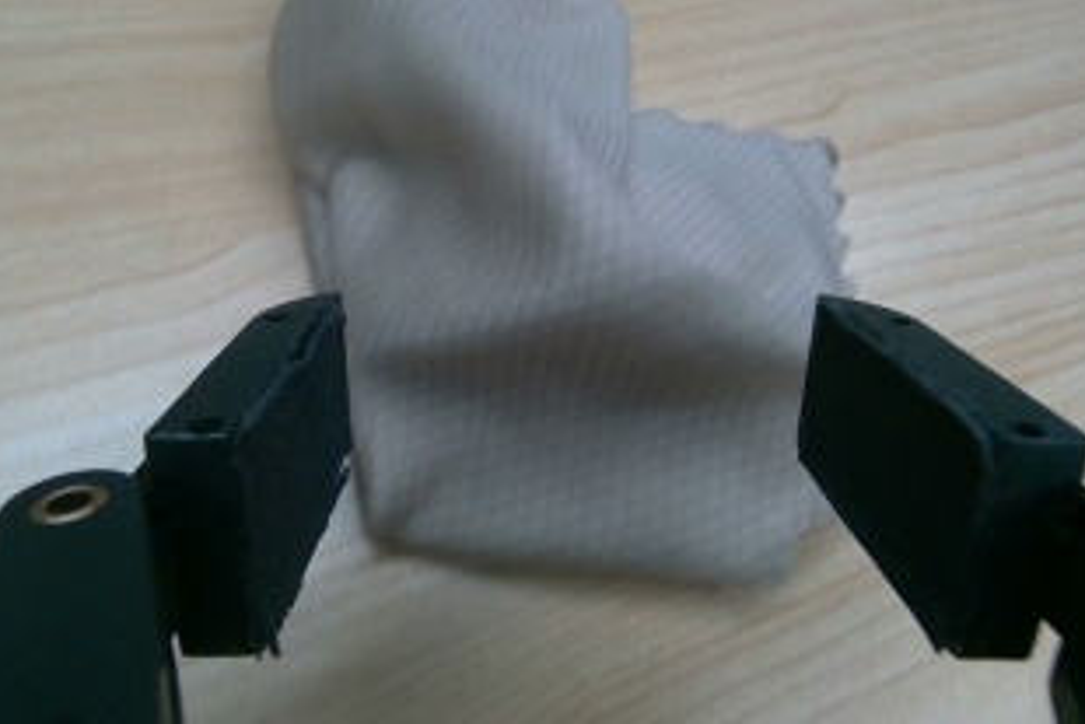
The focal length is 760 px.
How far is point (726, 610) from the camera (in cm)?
13.1
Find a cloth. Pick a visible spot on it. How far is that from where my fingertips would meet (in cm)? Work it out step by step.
Where the fingertips would meet: pixel (569, 355), depth ≈ 11.4 cm
Cloth: pixel (551, 323), depth ≈ 12.3 cm
Ahead = object depth - fingertip depth = 12.3 - 11.4 = 0.9 cm
Right of the fingertips ≈ -0.2 cm
Down from the fingertips ≈ -0.4 cm
Distance = √(ahead² + right² + down²) = √(0.9² + (-0.2)² + (-0.4)²) = 1.0 cm
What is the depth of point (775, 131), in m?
0.194
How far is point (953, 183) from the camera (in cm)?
19.1
